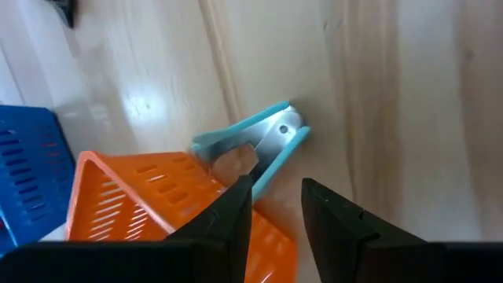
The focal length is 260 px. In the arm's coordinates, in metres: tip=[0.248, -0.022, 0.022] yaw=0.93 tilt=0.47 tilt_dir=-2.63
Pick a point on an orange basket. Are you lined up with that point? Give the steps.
Orange basket: at (142, 192)
Where the gripper would land: (291, 175)
Gap right in the picture: about -0.045 m
Gap up in the picture: about 0.002 m
Picture right, in the arm's axes = (cos(yaw), sin(yaw)) = (cos(0.93), sin(0.93)) = (0.598, 0.802)
Picture up, in the arm's axes = (-sin(yaw), cos(yaw)) = (-0.802, 0.598)
Move = gap right * picture right + gap up * picture up = -0.045 * (0.598, 0.802) + 0.002 * (-0.802, 0.598) = (-0.029, -0.035) m
New position = tip + move = (0.248, -0.022) + (-0.029, -0.035) = (0.219, -0.057) m
Length of the move = sqrt((-0.029)^2 + (-0.035)^2) = 0.045 m
Lined up (within 0.02 m)? 0.045 >= 0.02, so no
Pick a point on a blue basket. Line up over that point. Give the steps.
Blue basket: at (37, 165)
Where the gripper would land: (291, 175)
Gap right in the picture: about -0.192 m
Gap up in the picture: about -0.010 m, ignoring height (the point only appears above the landing spot because of the viewpoint)
Picture right, in the arm's axes = (cos(yaw), sin(yaw)) = (cos(0.93), sin(0.93)) = (0.598, 0.802)
Picture up, in the arm's axes = (-sin(yaw), cos(yaw)) = (-0.802, 0.598)
Move = gap right * picture right + gap up * picture up = -0.192 * (0.598, 0.802) + (-0.010) * (-0.802, 0.598) = (-0.107, -0.160) m
New position = tip + move = (0.248, -0.022) + (-0.107, -0.160) = (0.141, -0.182) m
Length of the move = sqrt((-0.107)^2 + (-0.160)^2) = 0.192 m
Lined up already (within 0.02 m)? 0.192 >= 0.02, so no
